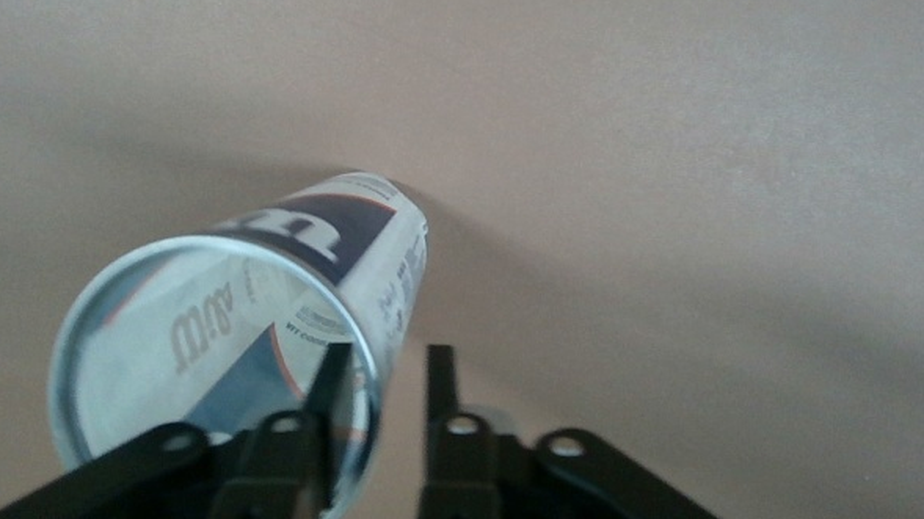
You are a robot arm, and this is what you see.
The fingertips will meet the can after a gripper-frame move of 6 cm left, 1 cm up and 4 cm forward.
